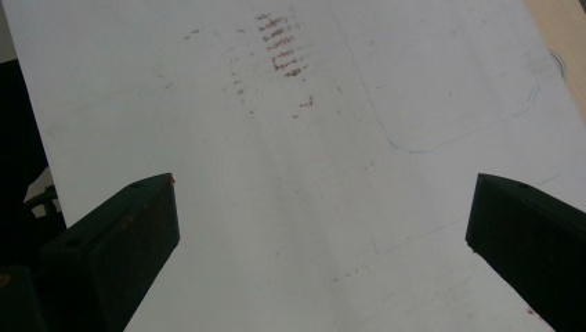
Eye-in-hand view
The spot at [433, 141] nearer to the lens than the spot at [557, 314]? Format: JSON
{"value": false}
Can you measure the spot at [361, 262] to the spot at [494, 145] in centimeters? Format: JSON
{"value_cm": 17.7}
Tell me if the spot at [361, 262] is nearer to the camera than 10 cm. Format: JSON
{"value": false}
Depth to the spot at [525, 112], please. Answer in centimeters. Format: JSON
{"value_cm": 30.6}
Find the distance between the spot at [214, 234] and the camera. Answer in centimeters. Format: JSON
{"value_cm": 27.0}
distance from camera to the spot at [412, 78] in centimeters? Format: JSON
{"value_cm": 30.2}
